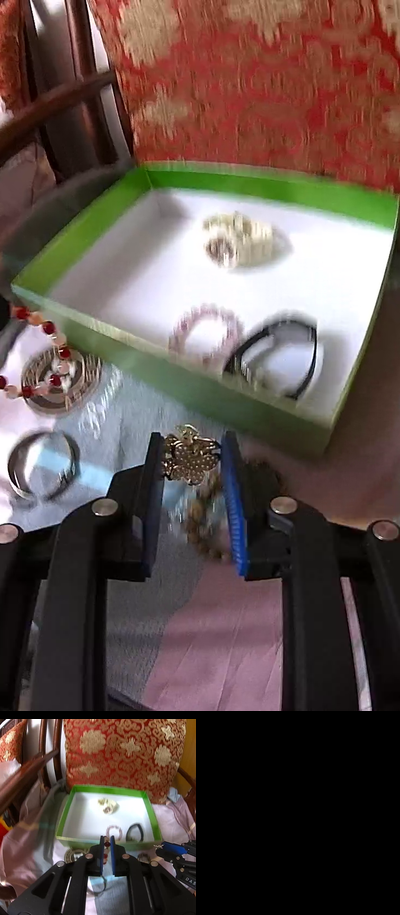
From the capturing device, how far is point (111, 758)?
0.736ft

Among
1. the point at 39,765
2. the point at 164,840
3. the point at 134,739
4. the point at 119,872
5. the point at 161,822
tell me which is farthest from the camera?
the point at 161,822

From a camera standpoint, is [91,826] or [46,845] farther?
[91,826]

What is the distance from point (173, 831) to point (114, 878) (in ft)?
0.914

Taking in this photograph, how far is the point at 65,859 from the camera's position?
228 millimetres

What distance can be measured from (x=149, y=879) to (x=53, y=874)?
0.252ft

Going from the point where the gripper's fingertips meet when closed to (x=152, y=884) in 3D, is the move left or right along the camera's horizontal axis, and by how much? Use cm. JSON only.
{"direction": "right", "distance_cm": 2.6}

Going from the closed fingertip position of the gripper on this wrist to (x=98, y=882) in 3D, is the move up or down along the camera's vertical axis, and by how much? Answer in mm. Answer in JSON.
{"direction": "down", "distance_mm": 137}

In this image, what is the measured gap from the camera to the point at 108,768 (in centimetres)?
25.3

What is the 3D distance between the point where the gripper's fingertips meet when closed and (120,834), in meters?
0.166

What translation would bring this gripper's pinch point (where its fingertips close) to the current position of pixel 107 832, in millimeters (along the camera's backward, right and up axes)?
(-158, 17, -16)

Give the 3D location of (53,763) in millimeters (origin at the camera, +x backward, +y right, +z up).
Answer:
(-364, -228, 259)

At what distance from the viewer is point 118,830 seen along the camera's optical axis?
0.960 feet

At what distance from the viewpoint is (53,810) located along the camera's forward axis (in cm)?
29.6

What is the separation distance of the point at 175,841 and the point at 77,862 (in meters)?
0.356

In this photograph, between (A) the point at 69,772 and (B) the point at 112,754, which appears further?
(A) the point at 69,772

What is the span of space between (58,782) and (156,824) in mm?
417

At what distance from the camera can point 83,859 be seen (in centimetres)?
7.4

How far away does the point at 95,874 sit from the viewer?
0.066 m

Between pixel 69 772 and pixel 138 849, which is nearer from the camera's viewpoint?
pixel 138 849

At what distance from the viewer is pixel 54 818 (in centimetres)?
29.3

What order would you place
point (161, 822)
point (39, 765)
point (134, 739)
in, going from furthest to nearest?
point (161, 822) > point (39, 765) > point (134, 739)

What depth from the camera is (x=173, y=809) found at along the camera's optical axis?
33.9cm

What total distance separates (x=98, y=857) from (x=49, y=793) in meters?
0.270

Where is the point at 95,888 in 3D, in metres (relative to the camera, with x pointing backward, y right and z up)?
(-0.184, -0.011, -0.182)

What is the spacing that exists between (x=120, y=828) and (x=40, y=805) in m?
0.265

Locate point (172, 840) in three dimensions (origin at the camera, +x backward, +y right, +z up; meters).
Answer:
(-0.248, 0.265, -0.087)
